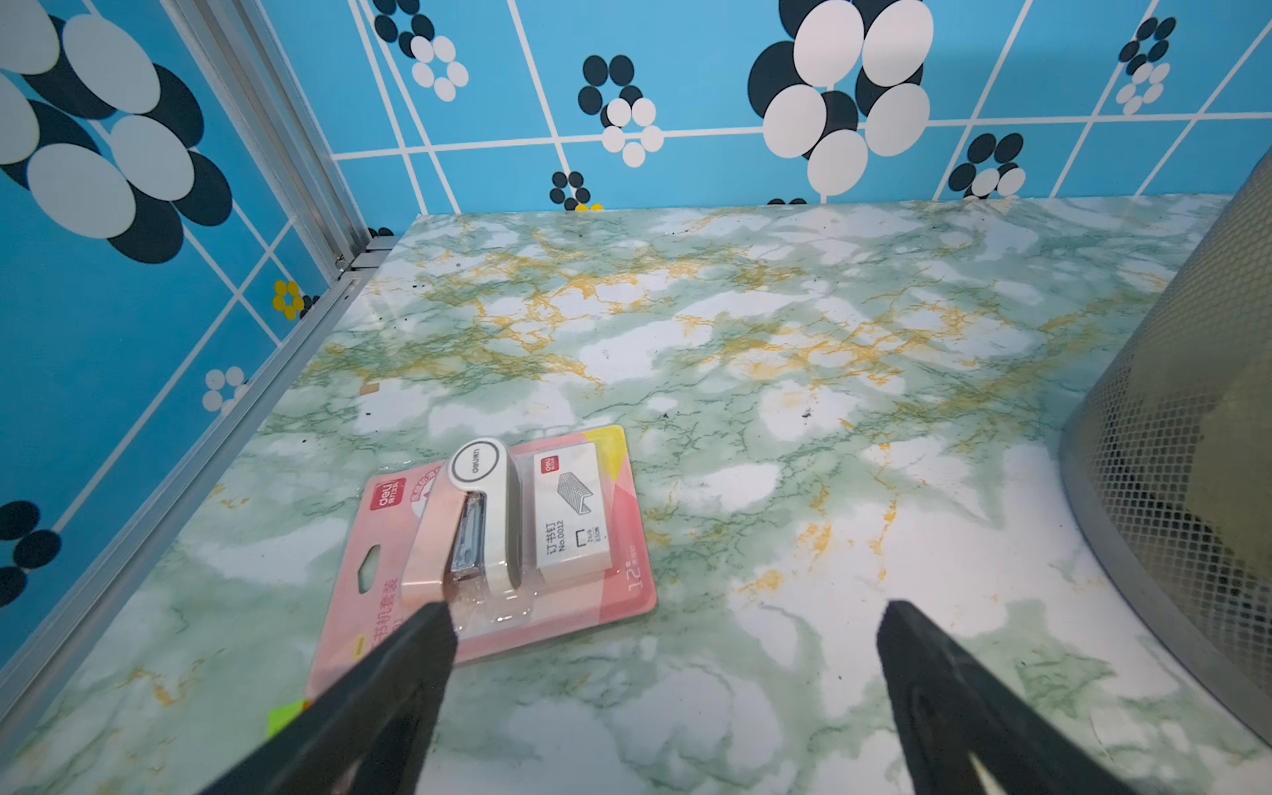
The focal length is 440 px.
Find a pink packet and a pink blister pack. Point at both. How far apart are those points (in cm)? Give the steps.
Pink packet: pixel (554, 608), depth ≈ 18.5 cm
Pink blister pack: pixel (532, 553), depth ≈ 19.5 cm
Difference in the image plane ≈ 2.1 cm
Depth difference = 19.5 - 18.5 = 1.0 cm
Distance = sqrt(difference in the image plane^2 + depth difference^2) = sqrt(2.1^2 + 1.0^2) = 2.3 cm
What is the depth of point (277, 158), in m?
0.368
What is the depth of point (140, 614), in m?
0.190
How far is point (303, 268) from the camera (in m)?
0.400
